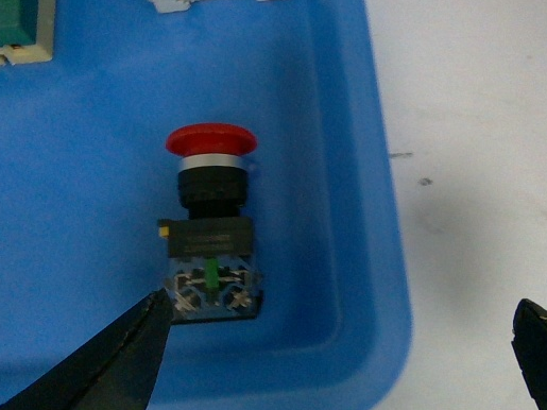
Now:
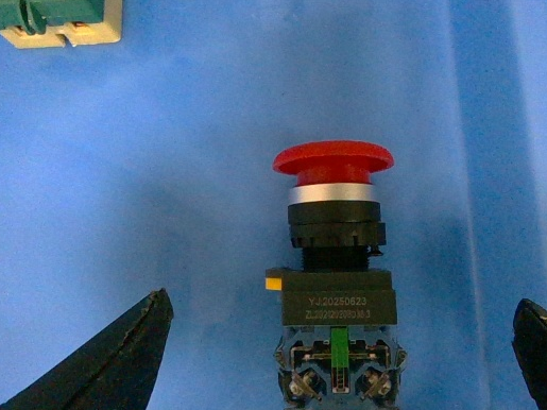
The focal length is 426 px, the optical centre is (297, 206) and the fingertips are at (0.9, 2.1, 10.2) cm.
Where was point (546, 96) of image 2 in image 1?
[363, 93]
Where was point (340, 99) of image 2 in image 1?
[228, 102]
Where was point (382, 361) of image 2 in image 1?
[243, 281]
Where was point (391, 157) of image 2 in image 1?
[254, 137]
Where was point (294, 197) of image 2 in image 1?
[180, 166]
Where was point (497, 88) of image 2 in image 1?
[337, 91]
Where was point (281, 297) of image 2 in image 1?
[168, 238]
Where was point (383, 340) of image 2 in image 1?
[243, 265]
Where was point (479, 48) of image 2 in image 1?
[328, 62]
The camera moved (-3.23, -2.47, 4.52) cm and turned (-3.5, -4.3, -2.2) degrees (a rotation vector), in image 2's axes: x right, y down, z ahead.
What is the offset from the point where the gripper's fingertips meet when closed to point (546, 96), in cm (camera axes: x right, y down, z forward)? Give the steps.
In image 1: (363, 93)
Lens distortion: small
Without the rotation = (363, 93) rotated by (3.5, 4.3, 2.2) degrees = (403, 66)
Disparity in x = 403 - 546 = -143 px
Pixels from centre = 403 - 297 = 106 px
Depth = (focal length · move right - pixels from centre · move ahead) / disparity = (426 · (-3.23) - 106 · 4.52) / (-143) = (-1375.98 - 479.12) / (-143) = -1855.1 / (-143) = 13.0 cm
Right of the camera = (x - centre x) · depth / focal length = (546 - 297) · 13.0 / 426 = 7.6 cm
Down from the camera = (y - centre y) · depth / focal length = (96 - 206) · 13.0 / 426 = -3.4 cm
Offset = (right, down, depth) - fingertips = (7.6, -3.4, 13.0) - (0.9, 2.1, 10.2) = (6.7, -5.5, 2.8) cm
Would closing now pinch that exact spot? no
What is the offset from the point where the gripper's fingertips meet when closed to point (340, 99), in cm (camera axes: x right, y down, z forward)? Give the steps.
In image 1: (228, 102)
Lens distortion: small
Without the rotation = (228, 102) rotated by (3.5, 4.3, 2.2) degrees = (264, 73)
Disparity in x = 264 - 340 = -76 px
Pixels from centre = 264 - 297 = -33 px
Depth = (focal length · move right - pixels from centre · move ahead) / disparity = (426 · (-3.23) - (-33) · 4.52) / (-76) = (-1375.98 - (-149.16)) / (-76) = -1226.82 / (-76) = 16.1 cm
Right of the camera = (x - centre x) · depth / focal length = (340 - 297) · 16.1 / 426 = 1.6 cm
Down from the camera = (y - centre y) · depth / focal length = (99 - 206) · 16.1 / 426 = -4.0 cm
Offset = (right, down, depth) - fingertips = (1.6, -4.0, 16.1) - (0.9, 2.1, 10.2) = (0.7, -6.1, 5.9) cm
Would closing now pinch that exact spot? no
